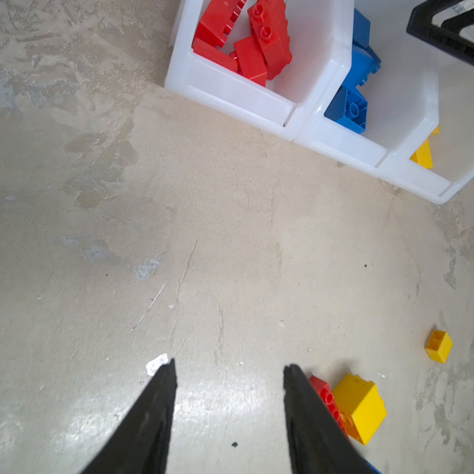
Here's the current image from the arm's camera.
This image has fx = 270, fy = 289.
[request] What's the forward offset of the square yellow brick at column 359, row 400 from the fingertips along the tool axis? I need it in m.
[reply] 0.09 m more.
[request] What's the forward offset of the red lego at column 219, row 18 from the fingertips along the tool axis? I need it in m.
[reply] 0.20 m more.
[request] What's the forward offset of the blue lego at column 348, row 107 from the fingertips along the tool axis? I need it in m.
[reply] 0.22 m more.
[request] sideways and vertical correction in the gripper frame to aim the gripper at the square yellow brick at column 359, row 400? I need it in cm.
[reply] It's 12 cm to the right and 15 cm down.
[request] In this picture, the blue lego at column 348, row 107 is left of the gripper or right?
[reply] Right, I think.
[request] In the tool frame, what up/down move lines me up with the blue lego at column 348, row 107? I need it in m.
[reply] The up/down offset of the blue lego at column 348, row 107 from the tool axis, in gripper coordinates, is 0.07 m up.
